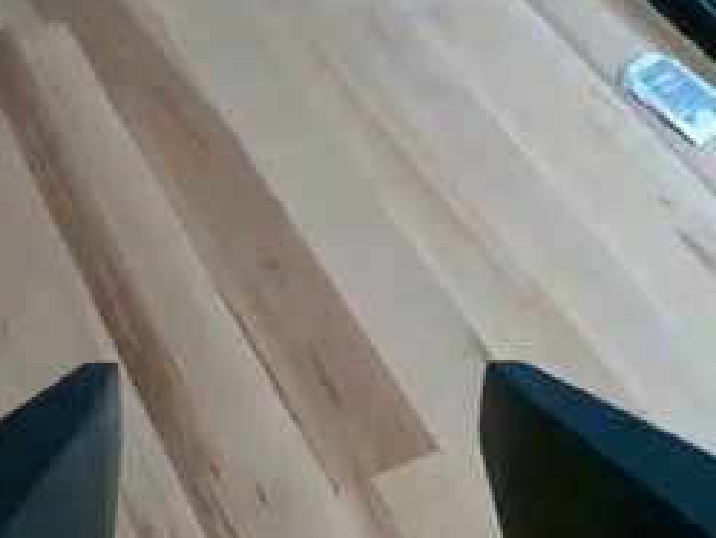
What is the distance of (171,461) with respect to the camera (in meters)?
0.277

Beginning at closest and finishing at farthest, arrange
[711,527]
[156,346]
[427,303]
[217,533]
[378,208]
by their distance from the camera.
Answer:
1. [711,527]
2. [217,533]
3. [156,346]
4. [427,303]
5. [378,208]

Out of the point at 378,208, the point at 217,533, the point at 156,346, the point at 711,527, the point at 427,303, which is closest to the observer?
the point at 711,527

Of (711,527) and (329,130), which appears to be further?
(329,130)

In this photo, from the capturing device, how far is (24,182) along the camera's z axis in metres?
0.323

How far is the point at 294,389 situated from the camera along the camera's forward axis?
31.0cm

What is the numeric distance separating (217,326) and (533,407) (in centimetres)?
22.9

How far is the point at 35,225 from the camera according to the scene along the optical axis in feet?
1.026

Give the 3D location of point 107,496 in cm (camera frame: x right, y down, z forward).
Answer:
(-2.6, 2.3, 9.4)

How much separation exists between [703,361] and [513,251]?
0.085 metres

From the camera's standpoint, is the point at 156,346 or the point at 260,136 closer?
the point at 156,346

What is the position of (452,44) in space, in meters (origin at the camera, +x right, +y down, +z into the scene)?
(0.046, -0.114, 0.478)

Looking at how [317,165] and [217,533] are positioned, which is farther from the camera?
[317,165]

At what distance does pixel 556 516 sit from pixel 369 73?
0.365 m

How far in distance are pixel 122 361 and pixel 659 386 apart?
20.7cm

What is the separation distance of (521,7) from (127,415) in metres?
0.351

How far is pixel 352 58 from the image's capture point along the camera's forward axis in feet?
1.448

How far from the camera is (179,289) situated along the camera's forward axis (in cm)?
31.8

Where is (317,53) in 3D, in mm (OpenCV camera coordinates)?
(-20, -101, 434)

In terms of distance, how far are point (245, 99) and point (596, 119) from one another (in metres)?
0.186

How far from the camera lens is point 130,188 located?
13.36 inches

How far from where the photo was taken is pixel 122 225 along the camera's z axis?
32.7 centimetres

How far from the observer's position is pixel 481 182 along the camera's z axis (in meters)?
0.417
